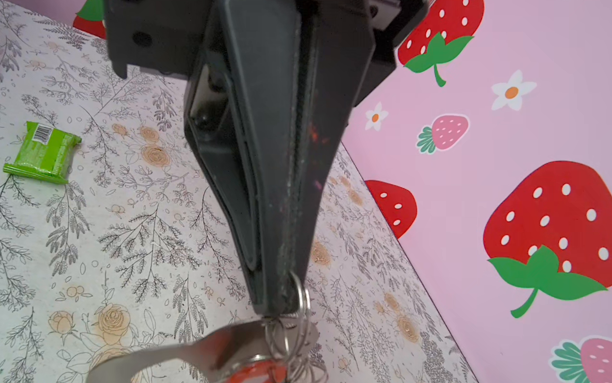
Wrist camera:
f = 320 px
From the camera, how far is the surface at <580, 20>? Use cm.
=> 57.7 centimetres
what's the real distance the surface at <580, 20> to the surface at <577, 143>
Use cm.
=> 17.7 centimetres
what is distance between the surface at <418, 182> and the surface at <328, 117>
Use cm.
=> 65.4 centimetres
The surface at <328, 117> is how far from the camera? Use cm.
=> 9.3 centimetres
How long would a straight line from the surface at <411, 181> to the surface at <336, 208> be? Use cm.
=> 20.0 centimetres
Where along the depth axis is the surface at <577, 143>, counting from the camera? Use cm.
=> 54.6 centimetres
